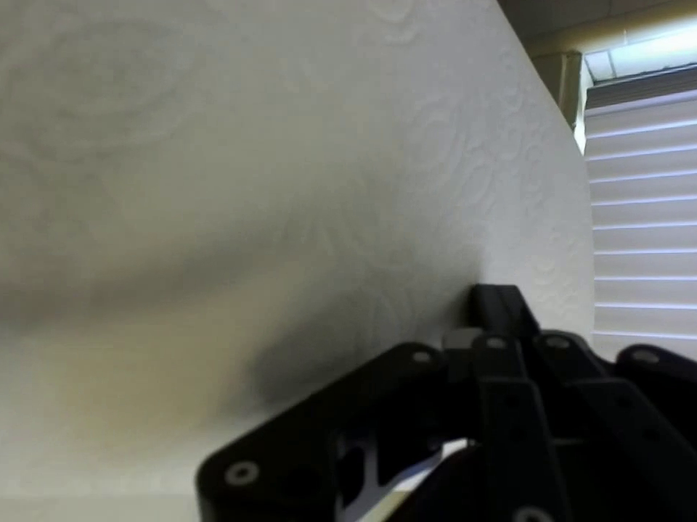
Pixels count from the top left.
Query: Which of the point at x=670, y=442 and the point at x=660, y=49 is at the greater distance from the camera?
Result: the point at x=660, y=49
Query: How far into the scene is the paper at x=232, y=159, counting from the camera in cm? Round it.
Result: 11 centimeters
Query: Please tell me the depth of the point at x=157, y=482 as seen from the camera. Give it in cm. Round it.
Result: 11 centimeters
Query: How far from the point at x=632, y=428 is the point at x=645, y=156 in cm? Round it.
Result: 38 centimeters
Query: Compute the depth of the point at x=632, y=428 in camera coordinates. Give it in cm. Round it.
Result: 9 centimeters
